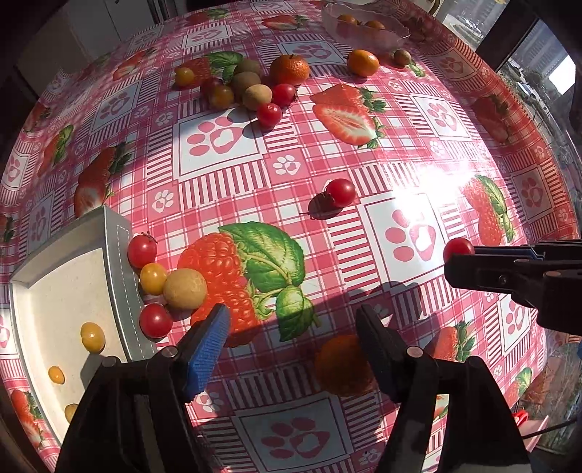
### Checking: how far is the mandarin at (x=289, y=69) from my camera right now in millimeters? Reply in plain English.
The z-distance from the camera to the mandarin at (x=289, y=69) is 154 mm.

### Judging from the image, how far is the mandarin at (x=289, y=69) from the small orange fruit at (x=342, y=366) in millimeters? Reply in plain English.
The mandarin at (x=289, y=69) and the small orange fruit at (x=342, y=366) sit about 229 mm from each other.

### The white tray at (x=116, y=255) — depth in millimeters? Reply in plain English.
The depth of the white tray at (x=116, y=255) is 112 mm.

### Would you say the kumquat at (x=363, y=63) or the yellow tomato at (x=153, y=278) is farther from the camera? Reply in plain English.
From the camera's viewpoint, the farther of the kumquat at (x=363, y=63) and the yellow tomato at (x=153, y=278) is the kumquat.

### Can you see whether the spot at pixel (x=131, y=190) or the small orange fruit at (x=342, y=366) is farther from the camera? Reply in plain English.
Of the spot at pixel (x=131, y=190) and the small orange fruit at (x=342, y=366), the one with the larger depth is the spot at pixel (x=131, y=190).

